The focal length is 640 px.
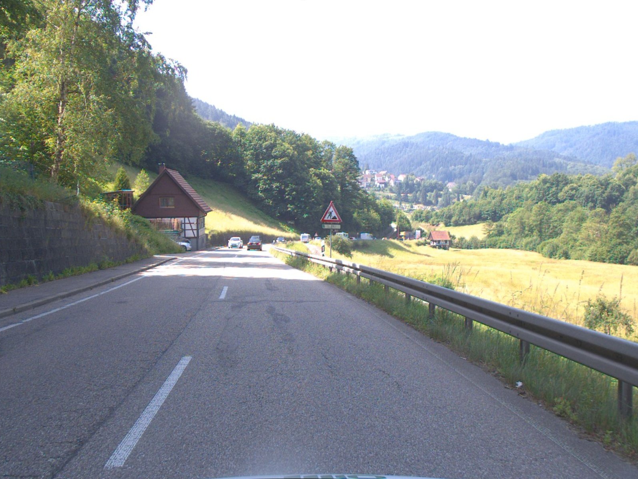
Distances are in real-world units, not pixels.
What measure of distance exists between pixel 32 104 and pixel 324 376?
3336 cm

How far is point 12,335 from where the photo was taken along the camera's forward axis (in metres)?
9.78

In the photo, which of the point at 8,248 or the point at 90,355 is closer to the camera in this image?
the point at 90,355

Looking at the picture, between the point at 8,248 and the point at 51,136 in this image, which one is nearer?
the point at 8,248

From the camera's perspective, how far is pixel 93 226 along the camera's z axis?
26.3 metres

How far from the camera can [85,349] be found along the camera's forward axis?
865 centimetres

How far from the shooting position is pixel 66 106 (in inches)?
1351

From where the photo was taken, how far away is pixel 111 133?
3255 cm

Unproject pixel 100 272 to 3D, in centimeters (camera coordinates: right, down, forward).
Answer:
(-841, 120, 2458)

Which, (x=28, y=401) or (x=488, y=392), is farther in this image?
(x=488, y=392)

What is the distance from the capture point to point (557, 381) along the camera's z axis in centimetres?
623

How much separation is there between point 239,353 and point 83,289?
10720 millimetres

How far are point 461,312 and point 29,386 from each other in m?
5.74

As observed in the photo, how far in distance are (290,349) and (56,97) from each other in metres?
30.1

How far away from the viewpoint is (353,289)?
60.3 feet

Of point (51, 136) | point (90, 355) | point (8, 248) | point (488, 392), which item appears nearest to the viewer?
point (488, 392)

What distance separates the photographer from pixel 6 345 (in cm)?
878

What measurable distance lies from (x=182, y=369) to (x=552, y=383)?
4.00 metres

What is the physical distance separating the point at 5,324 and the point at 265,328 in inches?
175

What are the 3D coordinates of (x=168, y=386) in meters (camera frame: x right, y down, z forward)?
(-1.54, 1.43, 6.55)

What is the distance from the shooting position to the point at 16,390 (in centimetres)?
626

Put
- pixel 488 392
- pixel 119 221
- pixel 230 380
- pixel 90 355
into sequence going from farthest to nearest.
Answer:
1. pixel 119 221
2. pixel 90 355
3. pixel 230 380
4. pixel 488 392

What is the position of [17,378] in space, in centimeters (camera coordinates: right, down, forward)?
(-325, 142, 685)
